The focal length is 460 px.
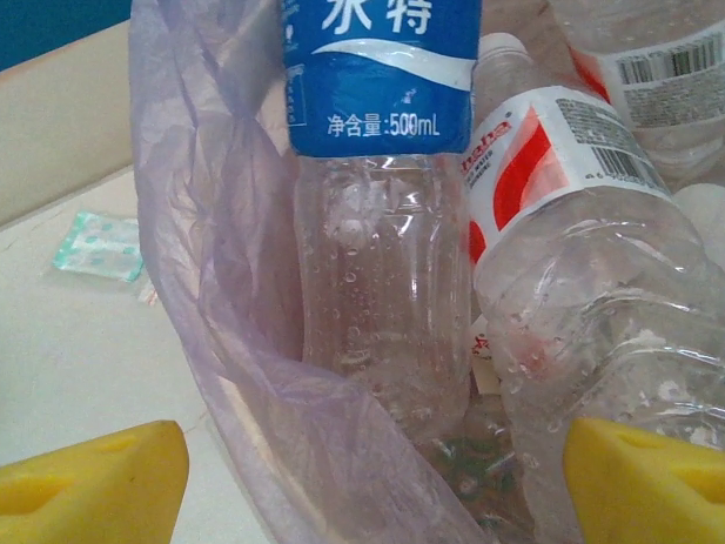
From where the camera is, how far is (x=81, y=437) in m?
0.38

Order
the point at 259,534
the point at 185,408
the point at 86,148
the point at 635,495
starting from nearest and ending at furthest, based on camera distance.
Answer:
the point at 635,495 < the point at 259,534 < the point at 185,408 < the point at 86,148

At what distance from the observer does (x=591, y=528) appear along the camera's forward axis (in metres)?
0.08

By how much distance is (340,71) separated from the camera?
4.50 inches

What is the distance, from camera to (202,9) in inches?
4.42

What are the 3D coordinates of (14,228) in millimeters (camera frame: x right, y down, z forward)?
(-362, -45, 479)

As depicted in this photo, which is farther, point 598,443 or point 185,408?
point 185,408

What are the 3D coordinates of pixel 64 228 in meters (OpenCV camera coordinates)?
(-0.309, -0.045, 0.476)

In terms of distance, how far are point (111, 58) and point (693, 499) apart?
52.3 cm

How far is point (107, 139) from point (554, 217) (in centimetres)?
50.5

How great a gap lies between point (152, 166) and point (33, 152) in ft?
1.57

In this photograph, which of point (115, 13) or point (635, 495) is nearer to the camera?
point (635, 495)

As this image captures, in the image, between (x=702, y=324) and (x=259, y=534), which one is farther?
(x=259, y=534)

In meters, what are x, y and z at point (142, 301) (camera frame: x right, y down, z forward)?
(-0.207, 0.028, 0.434)

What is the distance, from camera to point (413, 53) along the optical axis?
0.11 m

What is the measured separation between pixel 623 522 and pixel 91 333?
456mm

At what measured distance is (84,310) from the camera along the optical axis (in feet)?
1.42

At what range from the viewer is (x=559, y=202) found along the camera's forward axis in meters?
0.14

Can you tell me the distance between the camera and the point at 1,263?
462 millimetres

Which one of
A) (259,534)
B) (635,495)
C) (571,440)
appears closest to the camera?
(635,495)

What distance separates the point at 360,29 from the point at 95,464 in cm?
10.7

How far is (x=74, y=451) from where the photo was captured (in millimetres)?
78
